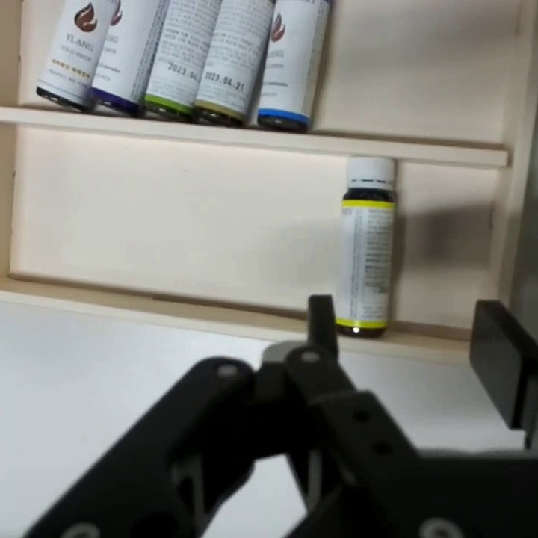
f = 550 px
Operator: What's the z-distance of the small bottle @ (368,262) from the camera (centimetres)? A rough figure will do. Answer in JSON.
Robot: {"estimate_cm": 25}
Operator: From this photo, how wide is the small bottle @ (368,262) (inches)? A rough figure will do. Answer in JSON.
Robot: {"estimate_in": 1}
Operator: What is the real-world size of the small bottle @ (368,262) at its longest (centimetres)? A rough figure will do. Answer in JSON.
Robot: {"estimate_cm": 8}
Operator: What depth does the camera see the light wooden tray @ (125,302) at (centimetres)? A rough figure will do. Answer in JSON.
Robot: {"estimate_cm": 27}
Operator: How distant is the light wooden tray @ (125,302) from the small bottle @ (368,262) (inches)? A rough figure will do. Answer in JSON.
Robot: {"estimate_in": 5}
